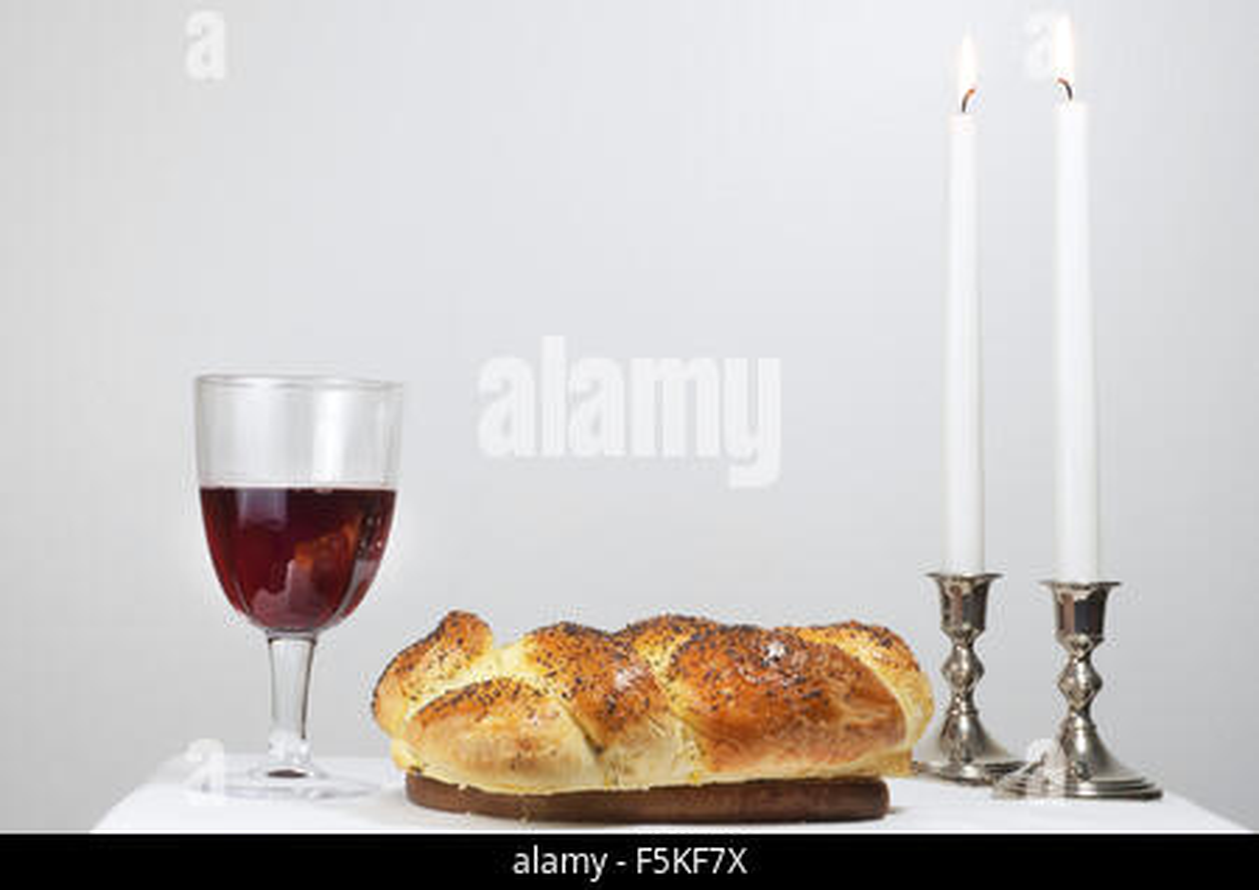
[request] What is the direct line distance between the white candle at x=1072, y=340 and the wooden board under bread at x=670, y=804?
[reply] ~30.0 cm
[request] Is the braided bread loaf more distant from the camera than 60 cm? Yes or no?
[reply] yes
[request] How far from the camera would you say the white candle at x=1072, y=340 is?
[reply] ~124.5 cm
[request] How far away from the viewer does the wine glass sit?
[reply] ~118.8 cm
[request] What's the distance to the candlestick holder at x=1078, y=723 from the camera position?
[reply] ~122.7 cm
